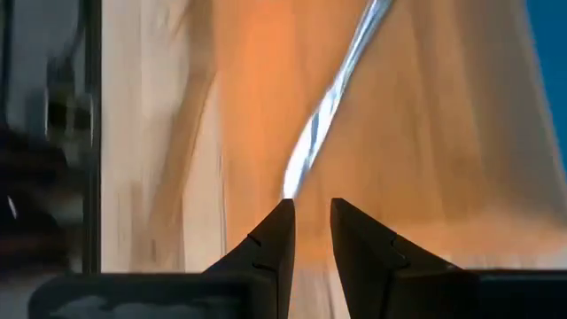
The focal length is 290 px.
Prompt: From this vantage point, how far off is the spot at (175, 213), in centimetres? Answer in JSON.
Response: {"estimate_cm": 27.0}

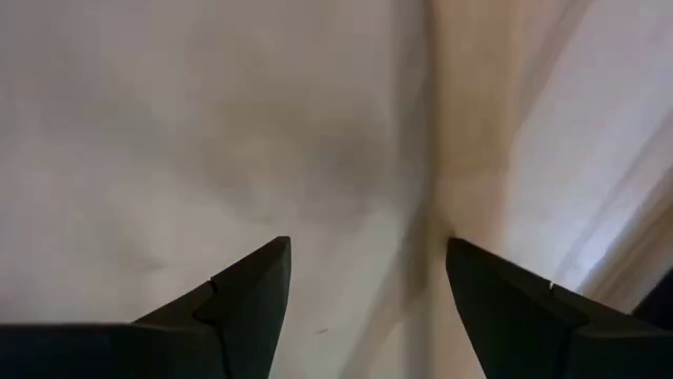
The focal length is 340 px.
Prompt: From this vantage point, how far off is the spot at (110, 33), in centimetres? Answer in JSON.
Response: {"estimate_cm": 10.1}

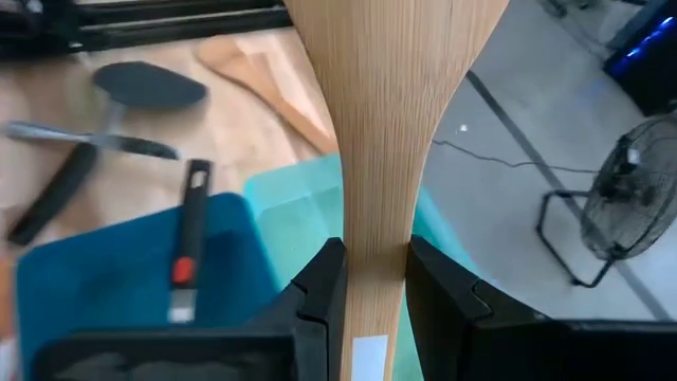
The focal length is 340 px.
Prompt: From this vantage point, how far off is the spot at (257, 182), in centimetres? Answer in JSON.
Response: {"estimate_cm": 35.9}

